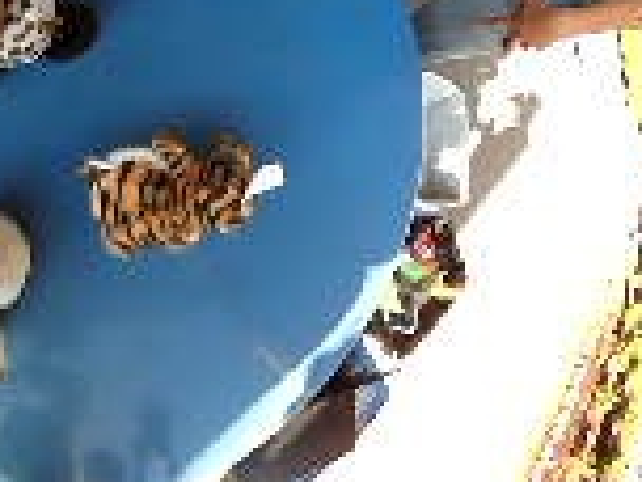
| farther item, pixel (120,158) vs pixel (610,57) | Pixel (610,57) |
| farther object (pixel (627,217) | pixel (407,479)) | Pixel (627,217) |
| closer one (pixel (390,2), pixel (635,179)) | Pixel (390,2) |
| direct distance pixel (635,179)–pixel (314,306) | 707 cm |
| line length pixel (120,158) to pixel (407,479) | 224 cm |
